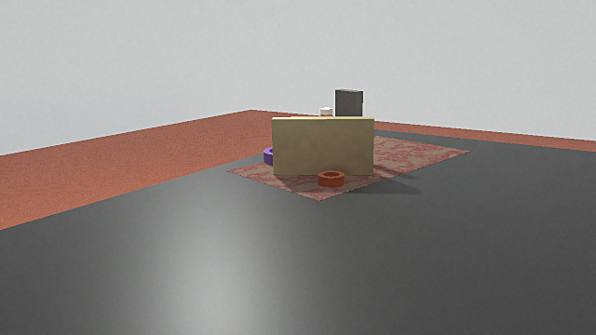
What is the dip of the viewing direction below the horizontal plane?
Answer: roughly 15°
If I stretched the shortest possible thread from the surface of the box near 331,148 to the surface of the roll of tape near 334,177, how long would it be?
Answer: roughly 1.3 inches
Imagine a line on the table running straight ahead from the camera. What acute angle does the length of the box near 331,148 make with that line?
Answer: roughly 83°
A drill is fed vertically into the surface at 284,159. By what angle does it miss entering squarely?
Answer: roughly 90°
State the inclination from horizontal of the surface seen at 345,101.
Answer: roughly 90°
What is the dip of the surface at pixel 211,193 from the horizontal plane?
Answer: roughly 0°
